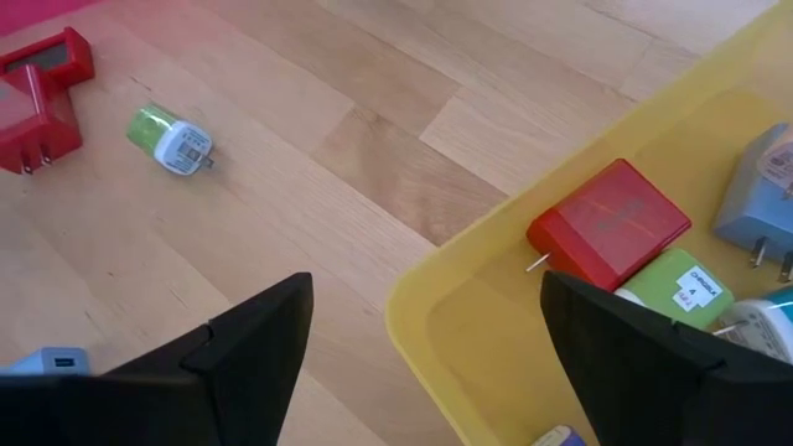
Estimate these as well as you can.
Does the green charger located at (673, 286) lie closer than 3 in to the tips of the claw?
nope
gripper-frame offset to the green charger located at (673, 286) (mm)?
right: 106 mm, then down: 28 mm, then forward: 52 mm
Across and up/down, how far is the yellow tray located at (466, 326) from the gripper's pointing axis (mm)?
right: 25 mm, then down: 64 mm
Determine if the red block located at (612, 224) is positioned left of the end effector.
nope
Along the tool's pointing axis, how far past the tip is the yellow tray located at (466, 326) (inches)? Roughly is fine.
about 3 in
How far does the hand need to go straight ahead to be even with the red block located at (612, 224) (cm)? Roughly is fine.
about 8 cm
